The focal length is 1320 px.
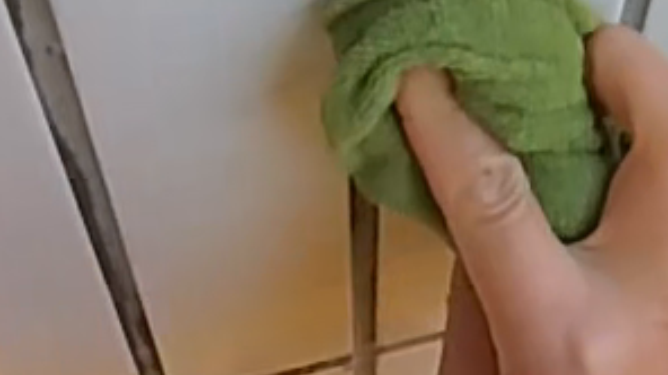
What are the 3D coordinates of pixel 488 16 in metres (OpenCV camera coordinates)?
(0.031, -0.034, 0.261)

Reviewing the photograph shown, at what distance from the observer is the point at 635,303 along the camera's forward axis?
0.287m

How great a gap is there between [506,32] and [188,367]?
204mm

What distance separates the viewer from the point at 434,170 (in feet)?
0.938

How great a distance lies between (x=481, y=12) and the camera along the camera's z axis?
0.852ft

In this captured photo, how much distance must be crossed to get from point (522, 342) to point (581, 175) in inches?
1.55

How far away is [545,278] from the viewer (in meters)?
0.286

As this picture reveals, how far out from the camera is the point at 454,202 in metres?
0.286

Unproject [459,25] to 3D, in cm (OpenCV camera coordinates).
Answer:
(2.5, -3.2, 25.9)

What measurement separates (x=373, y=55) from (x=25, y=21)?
0.070 meters

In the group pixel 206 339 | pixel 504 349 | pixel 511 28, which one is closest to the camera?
pixel 511 28

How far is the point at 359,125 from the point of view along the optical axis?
27.8cm

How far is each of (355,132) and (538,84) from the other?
4.0 cm

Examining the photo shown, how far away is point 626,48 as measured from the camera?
286 mm

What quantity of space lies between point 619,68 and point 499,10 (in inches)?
1.55

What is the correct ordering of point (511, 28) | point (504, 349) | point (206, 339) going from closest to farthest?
point (511, 28) → point (504, 349) → point (206, 339)

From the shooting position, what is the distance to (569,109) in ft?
0.931

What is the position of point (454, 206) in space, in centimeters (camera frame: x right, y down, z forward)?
(2.6, 0.4, 28.6)

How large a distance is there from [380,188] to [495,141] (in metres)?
0.029

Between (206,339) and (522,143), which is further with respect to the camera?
(206,339)

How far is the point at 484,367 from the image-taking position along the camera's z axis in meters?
0.301

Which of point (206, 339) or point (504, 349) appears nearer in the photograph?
point (504, 349)
